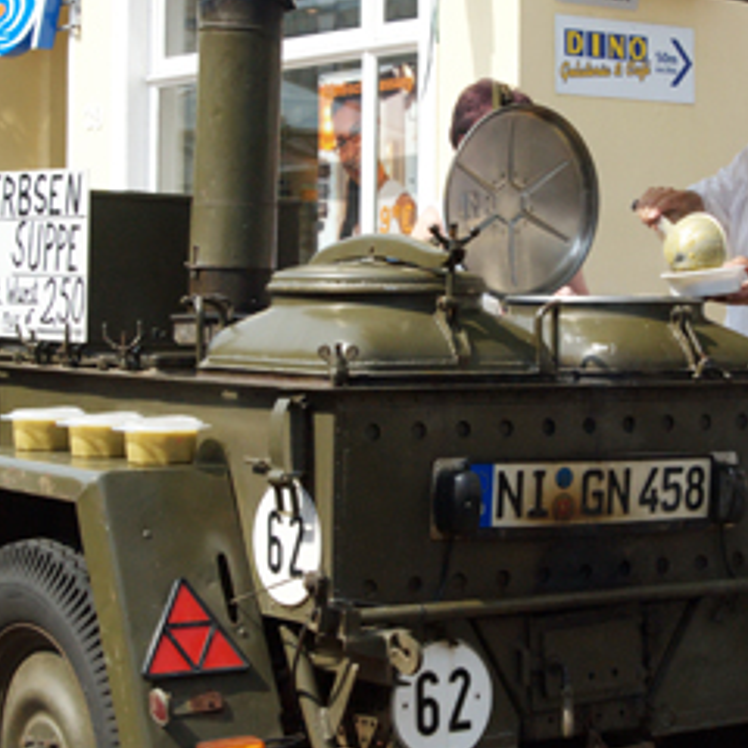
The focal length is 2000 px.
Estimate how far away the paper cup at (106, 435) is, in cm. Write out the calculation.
Endpoints: (69, 419), (135, 419)
Real size ≈ 12.8 cm
Apparent size = 135 - 69 = 66 px
Distance from the camera = focal length * real size / apparent size = 2000 * 12.8 / 66 = 387.9 cm
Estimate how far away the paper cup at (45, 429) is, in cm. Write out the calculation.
Endpoints: (9, 412), (83, 412)
Real size ≈ 15.2 cm
Apparent size = 83 - 9 = 74 px
Distance from the camera = focal length * real size / apparent size = 2000 * 15.2 / 74 = 410.8 cm
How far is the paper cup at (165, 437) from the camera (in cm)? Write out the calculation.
Endpoints: (124, 426), (206, 426)
Real size ≈ 15.6 cm
Apparent size = 206 - 124 = 82 px
Distance from the camera = focal length * real size / apparent size = 2000 * 15.6 / 82 = 380.5 cm
